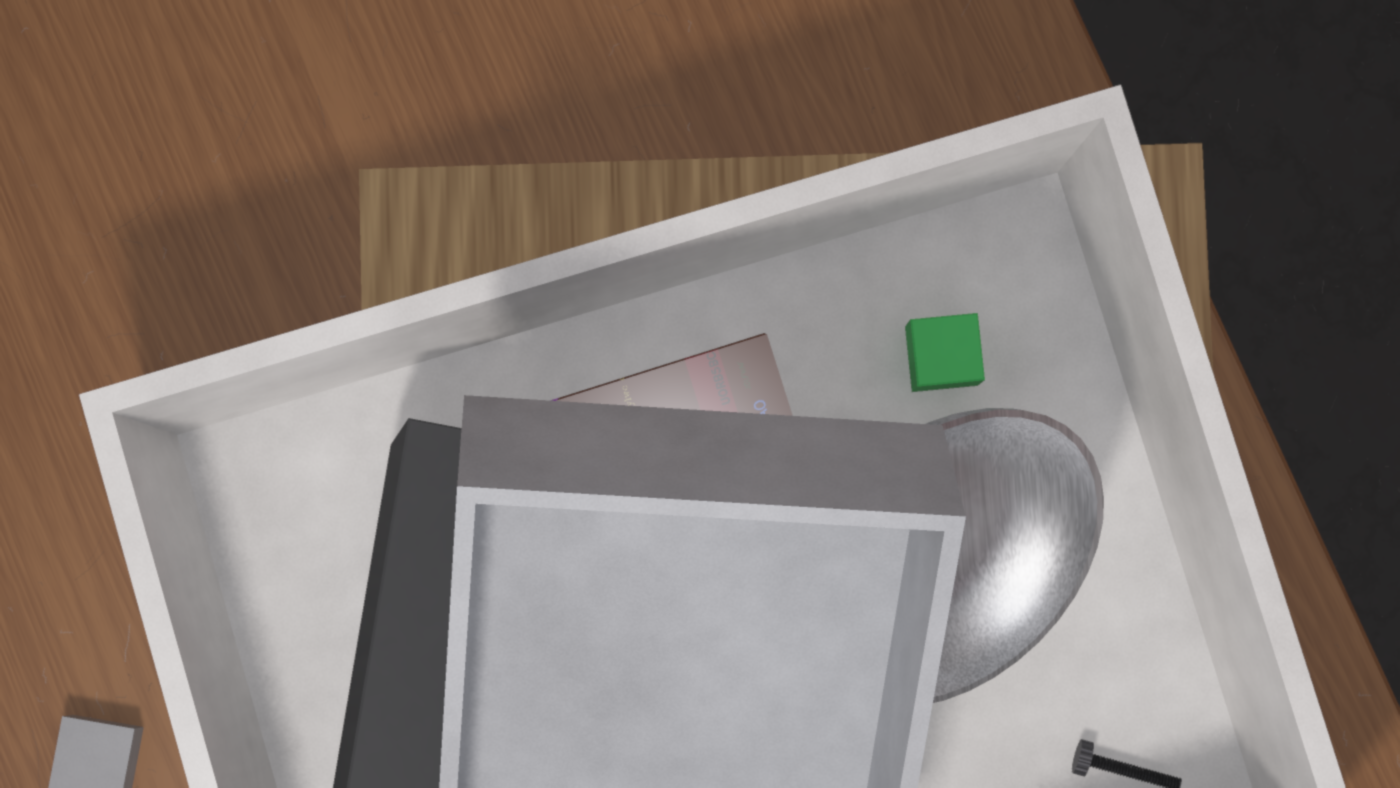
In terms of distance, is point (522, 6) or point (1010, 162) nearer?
point (1010, 162)

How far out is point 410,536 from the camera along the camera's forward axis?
0.95 m

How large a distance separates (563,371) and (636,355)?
31 millimetres

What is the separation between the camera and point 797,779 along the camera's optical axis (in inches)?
35.97

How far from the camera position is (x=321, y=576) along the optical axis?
1.03 metres

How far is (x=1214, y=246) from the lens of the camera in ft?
6.20

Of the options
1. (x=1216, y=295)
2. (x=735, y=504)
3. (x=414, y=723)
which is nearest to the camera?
(x=735, y=504)

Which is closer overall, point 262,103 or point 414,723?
point 414,723

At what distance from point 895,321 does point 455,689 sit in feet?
0.98

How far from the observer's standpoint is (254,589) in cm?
102.9

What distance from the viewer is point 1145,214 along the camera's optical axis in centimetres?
92.5

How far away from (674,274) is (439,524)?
0.14 meters

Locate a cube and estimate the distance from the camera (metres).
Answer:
(944, 352), 1.011 metres

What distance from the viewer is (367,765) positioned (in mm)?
923

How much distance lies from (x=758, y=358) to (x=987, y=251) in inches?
6.10

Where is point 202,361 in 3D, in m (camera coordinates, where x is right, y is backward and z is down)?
(-0.182, -0.919, -0.012)

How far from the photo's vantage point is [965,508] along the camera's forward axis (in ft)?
3.05

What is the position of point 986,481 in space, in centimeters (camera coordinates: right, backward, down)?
(10.6, -92.9, 3.2)
